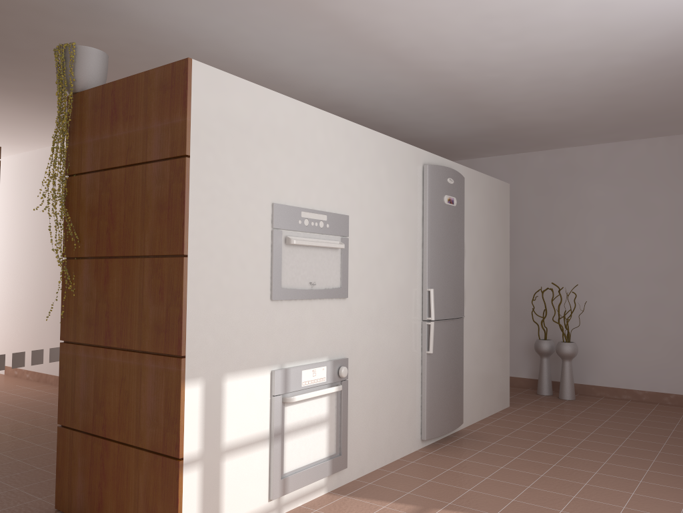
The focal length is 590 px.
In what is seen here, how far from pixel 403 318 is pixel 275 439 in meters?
1.32

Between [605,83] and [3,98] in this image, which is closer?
[605,83]

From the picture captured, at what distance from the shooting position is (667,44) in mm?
3433

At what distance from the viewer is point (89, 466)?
267cm

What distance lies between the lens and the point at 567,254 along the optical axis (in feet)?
19.9

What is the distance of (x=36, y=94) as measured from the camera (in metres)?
4.52

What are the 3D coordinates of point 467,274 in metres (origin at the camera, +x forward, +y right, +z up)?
(4.58, 0.97, -0.14)

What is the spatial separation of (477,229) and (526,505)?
232 cm

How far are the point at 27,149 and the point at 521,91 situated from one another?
17.2ft

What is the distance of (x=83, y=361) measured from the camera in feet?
8.98

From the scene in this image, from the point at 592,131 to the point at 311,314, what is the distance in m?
3.75

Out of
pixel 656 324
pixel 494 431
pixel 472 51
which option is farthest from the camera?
pixel 656 324

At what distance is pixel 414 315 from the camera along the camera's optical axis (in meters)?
3.88

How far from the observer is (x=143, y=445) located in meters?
2.45

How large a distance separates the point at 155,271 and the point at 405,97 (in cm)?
270

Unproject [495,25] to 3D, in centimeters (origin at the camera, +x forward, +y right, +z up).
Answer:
(320, 83, 125)

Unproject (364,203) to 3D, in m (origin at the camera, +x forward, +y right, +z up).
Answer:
(3.42, 0.13, 0.31)

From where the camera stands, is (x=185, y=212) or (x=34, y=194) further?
(x=34, y=194)

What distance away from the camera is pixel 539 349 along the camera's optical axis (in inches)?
230

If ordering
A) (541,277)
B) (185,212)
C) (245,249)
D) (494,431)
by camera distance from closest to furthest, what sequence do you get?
(185,212) → (245,249) → (494,431) → (541,277)

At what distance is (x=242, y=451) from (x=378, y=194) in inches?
66.1

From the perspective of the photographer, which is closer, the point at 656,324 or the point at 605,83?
the point at 605,83

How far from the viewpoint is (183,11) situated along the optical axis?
10.1 ft
